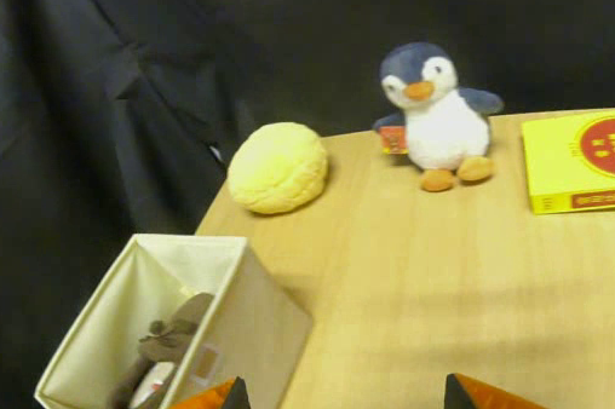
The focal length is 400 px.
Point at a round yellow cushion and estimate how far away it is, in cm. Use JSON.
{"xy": [279, 167], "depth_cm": 57.0}
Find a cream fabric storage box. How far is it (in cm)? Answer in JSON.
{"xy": [253, 324], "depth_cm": 34.8}
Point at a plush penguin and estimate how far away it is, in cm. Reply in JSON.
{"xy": [436, 117], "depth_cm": 50.6}
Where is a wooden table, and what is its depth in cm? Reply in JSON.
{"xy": [453, 304], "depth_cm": 42.3}
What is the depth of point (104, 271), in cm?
83.0
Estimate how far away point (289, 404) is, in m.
0.391
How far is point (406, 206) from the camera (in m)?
0.561
